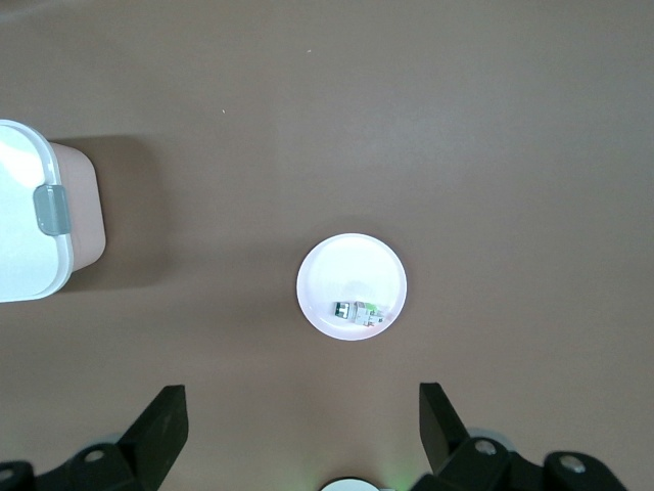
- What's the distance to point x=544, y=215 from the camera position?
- That's 65.4 centimetres.
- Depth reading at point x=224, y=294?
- Maybe 68.5 centimetres.
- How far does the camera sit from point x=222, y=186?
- Its depth is about 65.6 centimetres.
